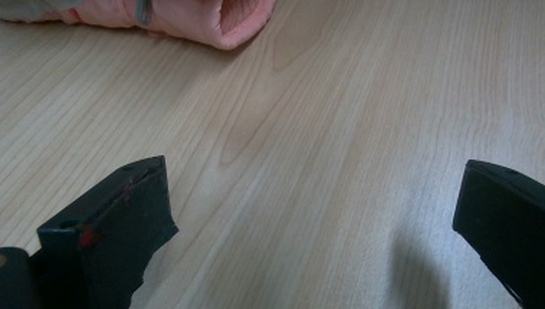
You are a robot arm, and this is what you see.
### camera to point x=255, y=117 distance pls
5.7 in

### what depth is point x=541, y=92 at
5.4 in

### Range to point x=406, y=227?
4.4 in

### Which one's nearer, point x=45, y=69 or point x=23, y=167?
Point x=23, y=167

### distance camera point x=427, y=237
4.3 in

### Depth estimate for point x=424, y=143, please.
5.1 in

